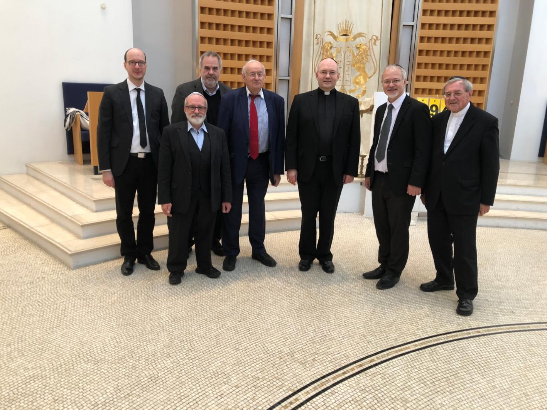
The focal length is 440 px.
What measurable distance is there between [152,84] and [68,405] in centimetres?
512

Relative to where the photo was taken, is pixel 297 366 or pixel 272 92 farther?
pixel 272 92

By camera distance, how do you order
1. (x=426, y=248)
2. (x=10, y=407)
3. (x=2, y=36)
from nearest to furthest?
(x=10, y=407)
(x=426, y=248)
(x=2, y=36)

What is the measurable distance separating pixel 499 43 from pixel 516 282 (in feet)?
17.8

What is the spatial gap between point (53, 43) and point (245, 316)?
4.35 m

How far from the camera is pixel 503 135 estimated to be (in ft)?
24.6

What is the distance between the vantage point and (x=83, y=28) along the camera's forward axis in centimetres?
527

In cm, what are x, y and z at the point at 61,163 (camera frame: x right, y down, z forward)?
(-259, -51, 532)

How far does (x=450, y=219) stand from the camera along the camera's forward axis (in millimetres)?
2723

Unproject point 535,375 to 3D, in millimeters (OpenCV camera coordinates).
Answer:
(1277, 829, 2124)

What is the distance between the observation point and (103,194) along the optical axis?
3925 mm

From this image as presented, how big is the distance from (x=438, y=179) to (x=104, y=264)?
8.07ft

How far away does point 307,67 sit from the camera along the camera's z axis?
6426 mm

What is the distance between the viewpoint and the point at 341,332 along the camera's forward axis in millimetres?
2450

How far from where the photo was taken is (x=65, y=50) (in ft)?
17.2

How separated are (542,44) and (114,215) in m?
6.75

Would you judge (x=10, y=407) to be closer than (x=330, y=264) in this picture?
Yes

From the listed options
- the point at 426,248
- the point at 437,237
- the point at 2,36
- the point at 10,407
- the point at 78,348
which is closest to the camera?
the point at 10,407

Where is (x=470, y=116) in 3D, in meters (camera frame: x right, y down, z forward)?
(1.15, -0.52, 2.56)

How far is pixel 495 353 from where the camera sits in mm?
2305

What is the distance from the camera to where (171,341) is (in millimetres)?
2302

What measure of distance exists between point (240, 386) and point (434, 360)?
1001 millimetres

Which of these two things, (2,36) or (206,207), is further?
(2,36)
